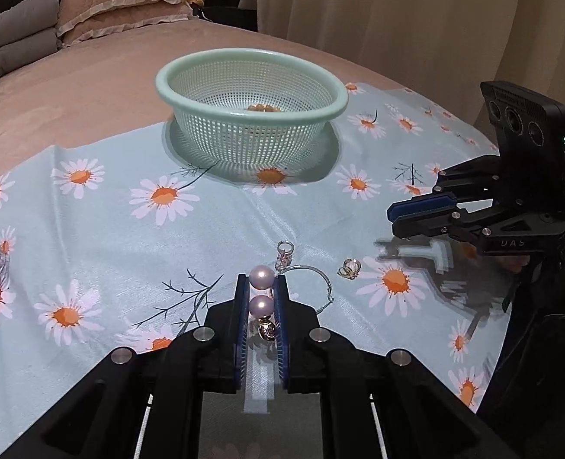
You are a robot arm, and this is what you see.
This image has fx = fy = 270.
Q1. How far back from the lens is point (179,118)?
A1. 22.4cm or so.

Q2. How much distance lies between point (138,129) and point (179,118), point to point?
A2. About 8.8cm apart.

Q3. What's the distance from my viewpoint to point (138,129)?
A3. Its depth is about 26.9cm.

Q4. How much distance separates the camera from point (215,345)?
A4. 7.6cm.

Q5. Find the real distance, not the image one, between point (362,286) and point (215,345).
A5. approx 14.5cm

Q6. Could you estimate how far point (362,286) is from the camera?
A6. The camera is 19.5cm from point (362,286).

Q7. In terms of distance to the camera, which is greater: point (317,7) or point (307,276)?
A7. Point (317,7), it's more distant.

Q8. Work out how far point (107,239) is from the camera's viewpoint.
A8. Close to 17.4cm.

